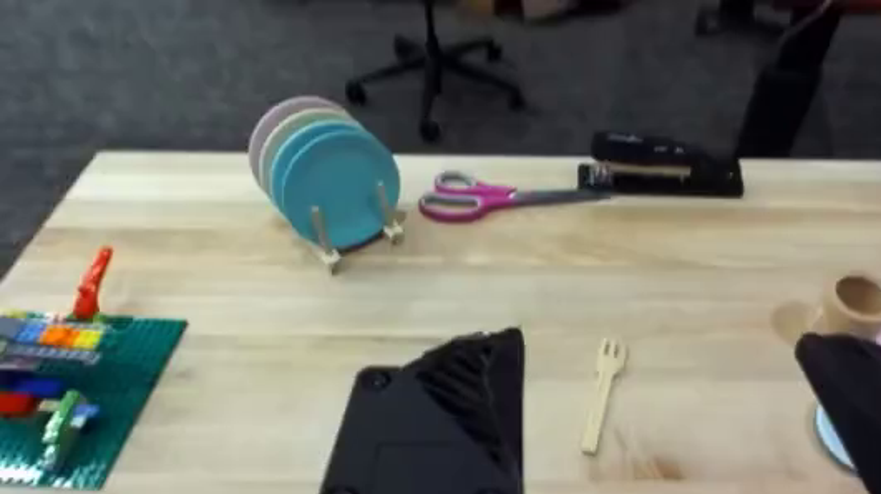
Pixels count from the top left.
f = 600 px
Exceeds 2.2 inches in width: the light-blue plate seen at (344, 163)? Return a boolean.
true

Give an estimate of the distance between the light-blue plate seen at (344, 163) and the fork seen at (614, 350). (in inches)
Around 11.7 inches, point to point.

